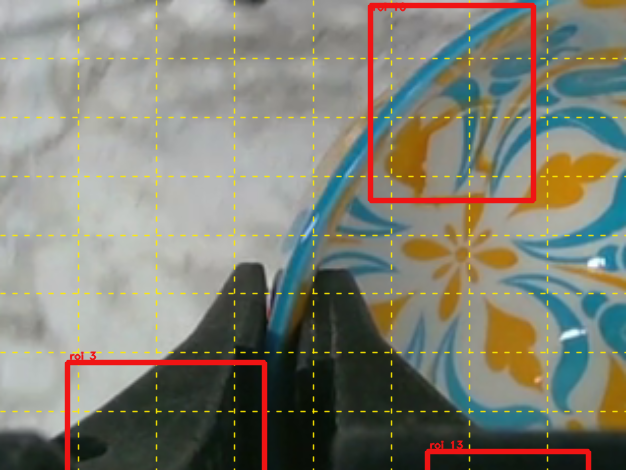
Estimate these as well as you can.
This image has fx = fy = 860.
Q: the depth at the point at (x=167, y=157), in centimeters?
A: 34.3
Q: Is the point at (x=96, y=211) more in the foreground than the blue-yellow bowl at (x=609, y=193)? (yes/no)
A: no
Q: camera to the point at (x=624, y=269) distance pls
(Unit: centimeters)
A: 18.6
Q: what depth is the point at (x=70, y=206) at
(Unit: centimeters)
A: 35.7
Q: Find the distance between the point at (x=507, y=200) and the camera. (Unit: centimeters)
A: 17.6
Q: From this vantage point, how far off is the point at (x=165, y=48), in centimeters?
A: 33.5
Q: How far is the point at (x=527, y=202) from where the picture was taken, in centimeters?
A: 17.8
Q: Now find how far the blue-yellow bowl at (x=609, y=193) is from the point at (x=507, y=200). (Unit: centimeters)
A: 2.5
